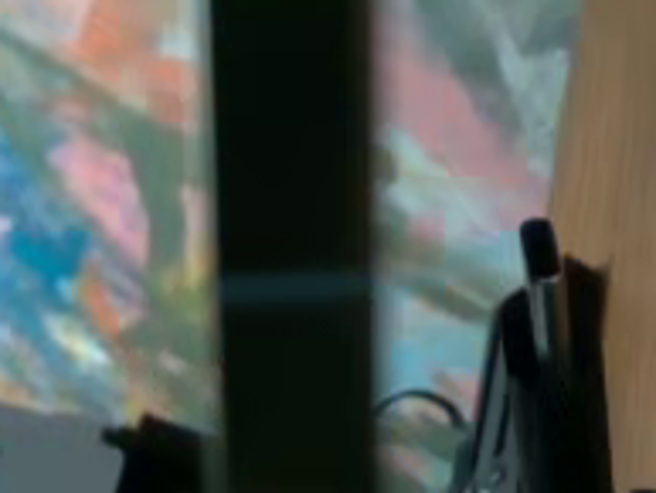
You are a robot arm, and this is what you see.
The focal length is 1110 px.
- Compare the depth of point (457,117) and point (559,8); which is closer to the camera?
- Point (559,8).
- Depth reading at point (477,273) in mm?
- About 1146 millimeters.
- camera to point (491,290) longer than camera to point (351,402)? Write 1 for yes and 0 for no.
- 1
- Depth to point (93,382), please. I need it in mm.
- About 1526 millimeters.
- Looking at this photo, what's the depth of point (35,484) in mm?
- About 342 millimeters.
- Estimate, in the real 3D scene, the distance from point (351,402) to point (35,484). I need it in mm.
- About 302 millimeters.
